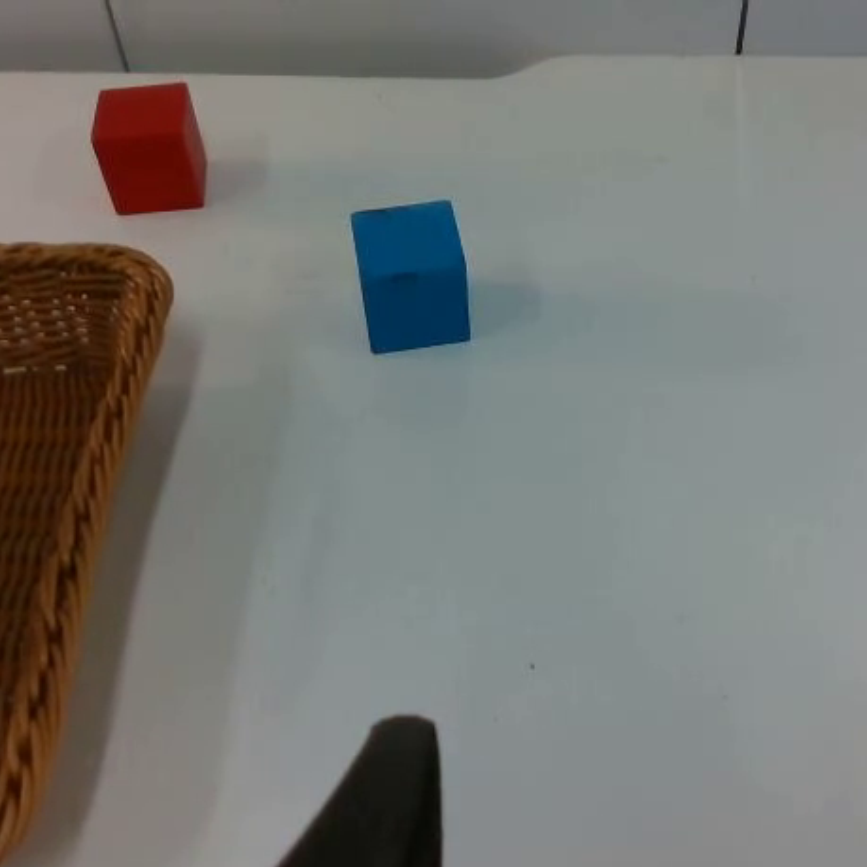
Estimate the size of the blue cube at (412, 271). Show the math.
True size: about 6.9 cm
Opposite edges: (402, 204), (424, 347)
Size in the image = sqrt((424 - 402)^2 + (347 - 204)^2) = 145 px
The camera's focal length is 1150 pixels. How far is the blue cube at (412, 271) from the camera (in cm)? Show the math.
Distance = focal length * true size / size in the image = 1150 * 6.9 / 145 = 54.7 cm
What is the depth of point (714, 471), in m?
0.51
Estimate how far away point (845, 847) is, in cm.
39.9
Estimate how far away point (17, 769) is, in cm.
37.1
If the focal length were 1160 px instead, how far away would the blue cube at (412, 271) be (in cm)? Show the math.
Distance = focal length * true size / size in the image = 1160 * 6.9 / 145 = 55.2 cm
